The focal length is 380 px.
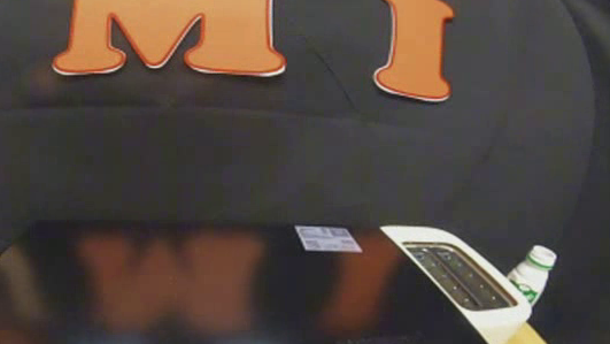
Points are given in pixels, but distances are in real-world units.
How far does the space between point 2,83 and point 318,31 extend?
1.646 ft

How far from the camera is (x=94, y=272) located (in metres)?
0.205

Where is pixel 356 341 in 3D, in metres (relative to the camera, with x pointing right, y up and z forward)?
(0.033, -0.099, 0.181)

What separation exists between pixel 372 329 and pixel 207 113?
0.453 metres

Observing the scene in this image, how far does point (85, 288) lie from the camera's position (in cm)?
18.5

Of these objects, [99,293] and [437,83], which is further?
[437,83]

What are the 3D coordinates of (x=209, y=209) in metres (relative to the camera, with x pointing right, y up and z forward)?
(-0.155, -0.070, 0.598)

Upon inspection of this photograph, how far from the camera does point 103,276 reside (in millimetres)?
202

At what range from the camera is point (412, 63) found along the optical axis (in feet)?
1.969

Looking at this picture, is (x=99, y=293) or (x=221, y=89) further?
(x=221, y=89)

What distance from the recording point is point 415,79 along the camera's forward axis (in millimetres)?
612

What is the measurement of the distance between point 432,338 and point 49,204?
60.9cm

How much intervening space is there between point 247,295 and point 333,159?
1.428 ft

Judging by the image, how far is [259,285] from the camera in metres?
0.223

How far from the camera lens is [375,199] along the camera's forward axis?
0.663 m

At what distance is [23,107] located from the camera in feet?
1.544

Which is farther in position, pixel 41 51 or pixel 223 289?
pixel 41 51
